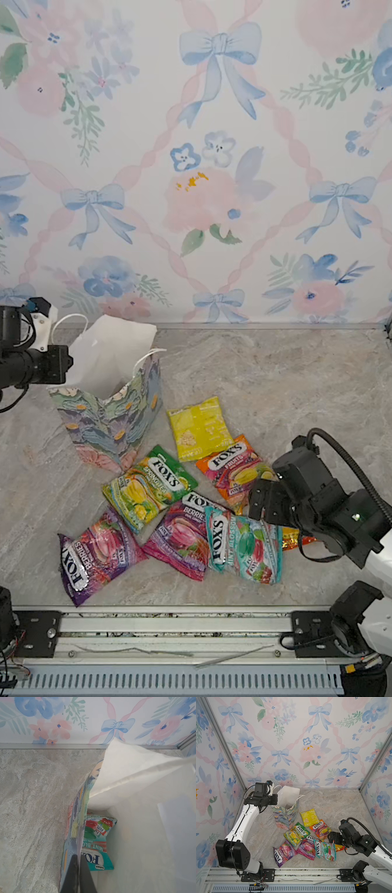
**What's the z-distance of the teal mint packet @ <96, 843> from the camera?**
11.2 inches

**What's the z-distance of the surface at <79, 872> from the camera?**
2.9 inches

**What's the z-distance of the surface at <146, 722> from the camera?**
20.0 inches

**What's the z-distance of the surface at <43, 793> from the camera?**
12.9 inches

